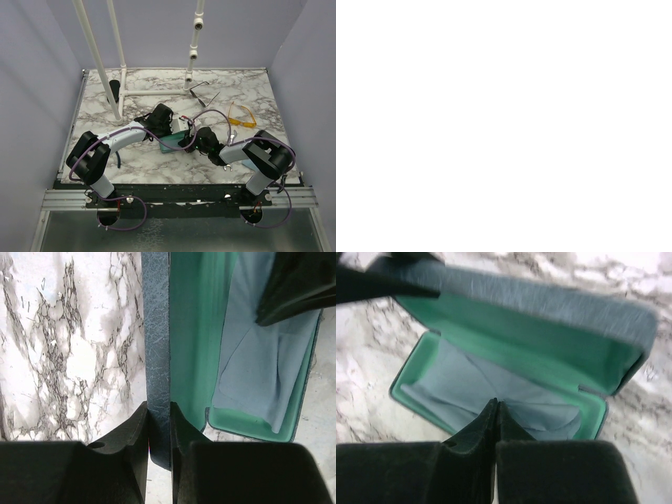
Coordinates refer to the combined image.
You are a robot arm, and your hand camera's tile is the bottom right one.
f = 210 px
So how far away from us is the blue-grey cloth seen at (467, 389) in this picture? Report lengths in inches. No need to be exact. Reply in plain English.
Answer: The depth of the blue-grey cloth seen at (467, 389) is 7 in.
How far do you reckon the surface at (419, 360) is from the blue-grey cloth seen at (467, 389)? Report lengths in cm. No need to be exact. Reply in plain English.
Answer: The straight-line distance between the surface at (419, 360) and the blue-grey cloth seen at (467, 389) is 5 cm.
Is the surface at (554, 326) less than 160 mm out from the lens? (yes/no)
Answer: yes
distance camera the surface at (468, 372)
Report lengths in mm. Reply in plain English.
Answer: From the lens, the surface at (468, 372) is about 172 mm away.
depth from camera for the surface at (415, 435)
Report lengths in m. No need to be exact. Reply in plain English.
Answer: From where the picture was taken, the surface at (415, 435) is about 0.19 m away.
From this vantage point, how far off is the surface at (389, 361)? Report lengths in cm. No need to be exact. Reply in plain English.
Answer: Along the camera's viewing axis, the surface at (389, 361) is 22 cm out.
